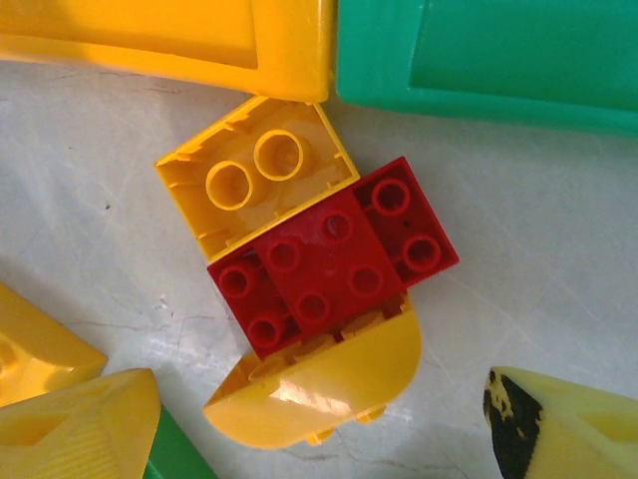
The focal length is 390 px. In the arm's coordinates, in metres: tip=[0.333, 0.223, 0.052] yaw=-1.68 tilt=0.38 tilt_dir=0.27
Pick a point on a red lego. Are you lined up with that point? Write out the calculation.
Red lego: pixel (369, 241)
Spot straight below the gripper: (323, 377)
Gap right in the image ~ 0.010 m
Gap up in the image ~ 0.033 m
Image right, in the arm's axes = (cos(yaw), sin(yaw)) = (cos(-1.68), sin(-1.68)) = (-0.109, -0.994)
Image up, in the arm's axes = (-sin(yaw), cos(yaw)) = (0.994, -0.109)
Move = gap right * image right + gap up * image up = 0.010 * (-0.109, -0.994) + 0.033 * (0.994, -0.109) = (0.032, -0.014) m
New position = tip + move = (0.333, 0.223) + (0.032, -0.014) = (0.365, 0.209) m
Length of the move = sqrt(0.032**2 + (-0.014)**2) = 0.035 m
Lined up (within 0.02 m)? 0.035 >= 0.02, so no
